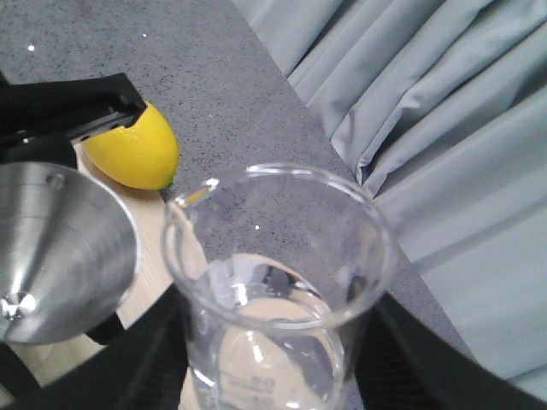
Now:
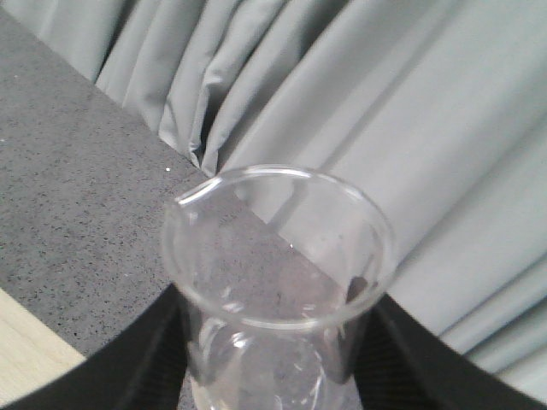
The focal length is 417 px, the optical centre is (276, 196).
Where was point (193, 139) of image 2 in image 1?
[366, 156]
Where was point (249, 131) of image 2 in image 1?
[428, 162]
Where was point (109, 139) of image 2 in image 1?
[290, 136]
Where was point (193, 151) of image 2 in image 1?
[361, 167]
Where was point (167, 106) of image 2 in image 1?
[348, 116]
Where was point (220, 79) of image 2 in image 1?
[418, 104]
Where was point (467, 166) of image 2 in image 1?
out of view
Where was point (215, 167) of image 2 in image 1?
[378, 190]
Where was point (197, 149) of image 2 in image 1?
[365, 166]
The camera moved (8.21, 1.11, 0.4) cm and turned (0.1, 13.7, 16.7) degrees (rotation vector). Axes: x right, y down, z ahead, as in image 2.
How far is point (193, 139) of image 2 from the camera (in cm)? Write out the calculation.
Match in image 1: (366, 156)
Lens distortion: small
Corrected for the turn = (366, 156) rotated by (-0.1, -13.7, -16.7) degrees = (251, 148)
Shift in x = 251 - 193 = 58 px
Pixels from centre = 251 - 276 = -25 px
Depth = (focal length * move right - pixels from centre * move ahead) / shift = (417 * 8.21 - (-25) * 0.4) / 58 = (3423.57 - (-10)) / 58 = 3433.57 / 58 = 59.2 cm
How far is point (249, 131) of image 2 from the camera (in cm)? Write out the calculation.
Match in image 1: (428, 162)
Lens distortion: small
Corrected for the turn = (428, 162) rotated by (-0.1, -13.7, -16.7) degrees = (309, 138)
Shift in x = 309 - 249 = 60 px
Pixels from centre = 309 - 276 = 33 px
Depth = (focal length * move right - pixels from centre * move ahead) / shift = (417 * 8.21 - 33 * 0.4) / 60 = (3423.57 - 13.2) / 60 = 3410.37 / 60 = 56.8 cm
